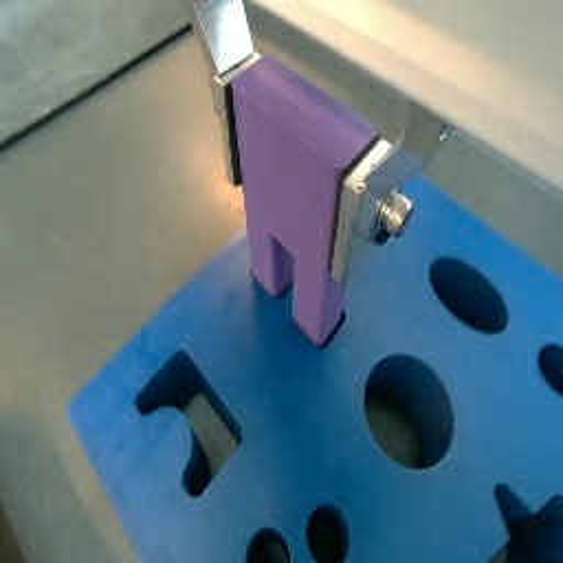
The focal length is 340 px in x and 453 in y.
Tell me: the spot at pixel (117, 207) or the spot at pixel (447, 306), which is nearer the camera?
the spot at pixel (447, 306)
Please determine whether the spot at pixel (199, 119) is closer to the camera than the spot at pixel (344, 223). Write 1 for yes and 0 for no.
0
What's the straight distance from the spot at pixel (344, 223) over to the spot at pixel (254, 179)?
0.047 m
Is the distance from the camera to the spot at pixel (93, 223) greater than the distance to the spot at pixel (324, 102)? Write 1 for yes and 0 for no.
1
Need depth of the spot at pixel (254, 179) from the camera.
0.147 m
